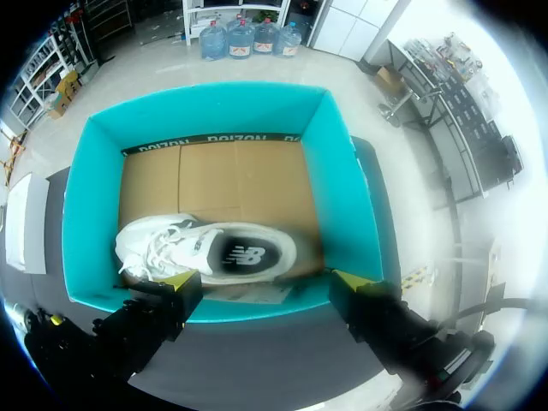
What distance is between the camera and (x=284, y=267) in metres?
0.201

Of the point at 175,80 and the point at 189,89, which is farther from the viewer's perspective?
the point at 175,80

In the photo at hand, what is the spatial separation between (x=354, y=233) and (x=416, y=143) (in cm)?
245.2

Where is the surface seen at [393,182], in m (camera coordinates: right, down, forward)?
(1.164, -0.230, 1.384)

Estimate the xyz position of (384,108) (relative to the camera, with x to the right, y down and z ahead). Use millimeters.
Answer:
(1446, -1232, 1651)

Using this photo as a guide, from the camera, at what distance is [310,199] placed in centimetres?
34.0

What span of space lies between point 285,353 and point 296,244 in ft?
0.732

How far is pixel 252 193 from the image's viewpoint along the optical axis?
326 millimetres

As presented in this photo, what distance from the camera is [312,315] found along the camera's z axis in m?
0.293

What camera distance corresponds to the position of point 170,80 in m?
1.298

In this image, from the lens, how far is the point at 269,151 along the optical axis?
351 mm

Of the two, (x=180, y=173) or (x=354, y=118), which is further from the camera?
(x=354, y=118)

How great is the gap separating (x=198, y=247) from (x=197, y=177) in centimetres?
17.9

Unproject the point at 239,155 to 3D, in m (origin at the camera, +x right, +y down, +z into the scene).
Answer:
(-0.057, -0.101, 0.339)

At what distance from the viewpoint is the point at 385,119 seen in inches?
63.29

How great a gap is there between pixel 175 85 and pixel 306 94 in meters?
1.746

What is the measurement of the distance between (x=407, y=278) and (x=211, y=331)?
5.540ft

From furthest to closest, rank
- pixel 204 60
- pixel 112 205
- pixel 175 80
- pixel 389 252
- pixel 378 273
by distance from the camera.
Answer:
pixel 204 60
pixel 175 80
pixel 389 252
pixel 112 205
pixel 378 273

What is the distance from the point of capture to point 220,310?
0.515 ft

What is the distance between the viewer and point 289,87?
0.222 metres

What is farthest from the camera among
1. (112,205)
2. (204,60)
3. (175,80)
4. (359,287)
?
(204,60)

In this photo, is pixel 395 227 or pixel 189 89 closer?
pixel 189 89

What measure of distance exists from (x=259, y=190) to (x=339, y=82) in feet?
6.897
